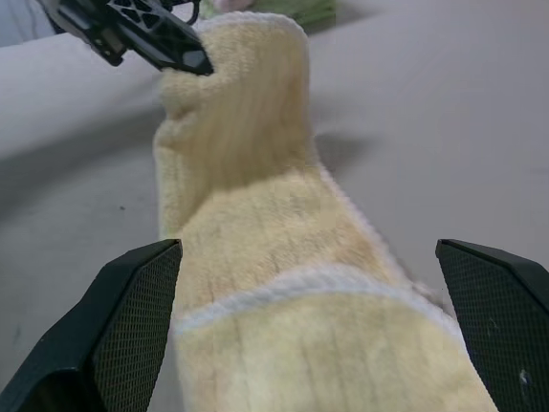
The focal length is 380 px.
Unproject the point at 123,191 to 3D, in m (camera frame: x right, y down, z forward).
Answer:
(-0.104, -0.010, 0.260)

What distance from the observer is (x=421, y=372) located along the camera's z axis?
0.148 m

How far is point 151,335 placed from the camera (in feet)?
0.257

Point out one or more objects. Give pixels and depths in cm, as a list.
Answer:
- towel (255, 298): 17.1 cm

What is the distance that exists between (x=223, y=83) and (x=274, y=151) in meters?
0.058

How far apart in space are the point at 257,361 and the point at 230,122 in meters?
0.152

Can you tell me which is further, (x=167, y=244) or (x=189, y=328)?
(x=189, y=328)

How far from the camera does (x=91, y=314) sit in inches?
2.49

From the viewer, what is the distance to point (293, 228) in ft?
0.706

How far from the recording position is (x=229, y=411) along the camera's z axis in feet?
0.477

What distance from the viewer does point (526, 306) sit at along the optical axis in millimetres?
67

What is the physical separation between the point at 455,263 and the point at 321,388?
0.260 ft

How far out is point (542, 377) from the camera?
6.3 centimetres

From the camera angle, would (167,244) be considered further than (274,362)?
No

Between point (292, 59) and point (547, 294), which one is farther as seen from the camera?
point (292, 59)

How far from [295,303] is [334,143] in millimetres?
136

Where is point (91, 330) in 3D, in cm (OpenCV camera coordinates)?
(-3.0, 2.0, 6.0)

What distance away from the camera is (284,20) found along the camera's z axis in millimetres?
228
